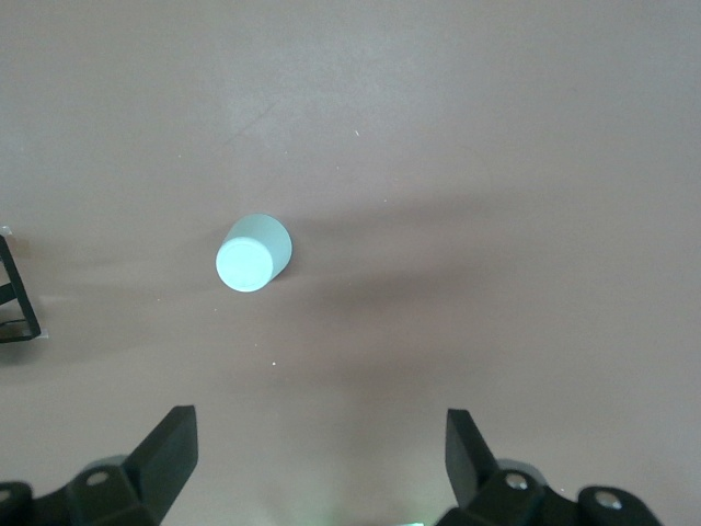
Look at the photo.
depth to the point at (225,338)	20.9 in
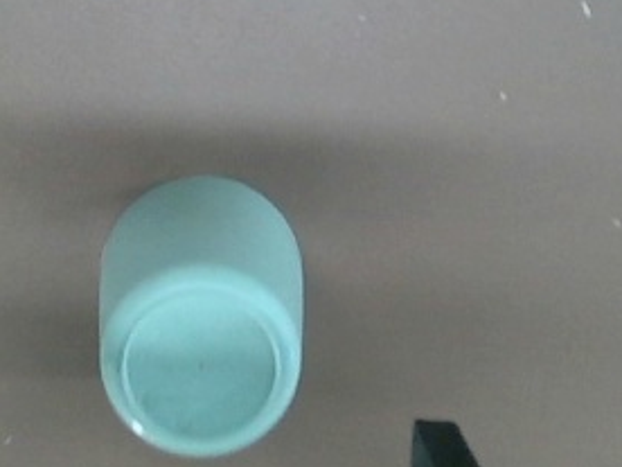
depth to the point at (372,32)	12.3 in
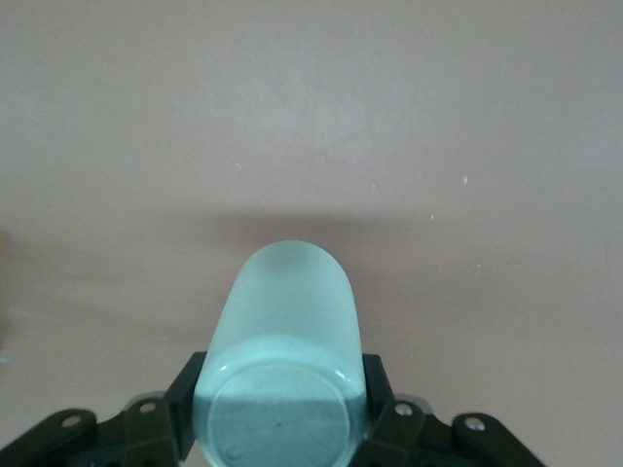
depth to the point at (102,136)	12.6 in
